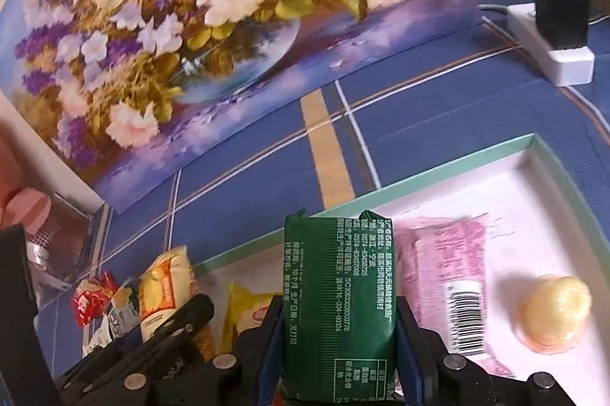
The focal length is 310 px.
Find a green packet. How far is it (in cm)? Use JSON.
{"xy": [339, 298], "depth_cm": 10.3}
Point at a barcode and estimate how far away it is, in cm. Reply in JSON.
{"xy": [464, 303], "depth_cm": 13.3}
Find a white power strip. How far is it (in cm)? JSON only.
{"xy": [564, 66], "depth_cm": 18.3}
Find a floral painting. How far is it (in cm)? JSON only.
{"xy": [184, 5], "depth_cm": 22.9}
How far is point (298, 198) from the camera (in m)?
0.261
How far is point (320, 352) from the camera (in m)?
0.100
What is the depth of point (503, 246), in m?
0.171
